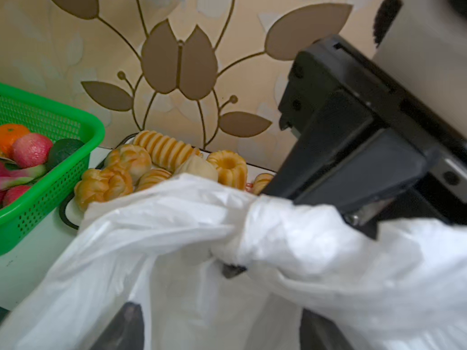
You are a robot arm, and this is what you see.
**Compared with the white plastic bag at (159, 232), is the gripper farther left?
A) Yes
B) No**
B

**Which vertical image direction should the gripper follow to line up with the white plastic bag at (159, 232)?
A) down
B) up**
B

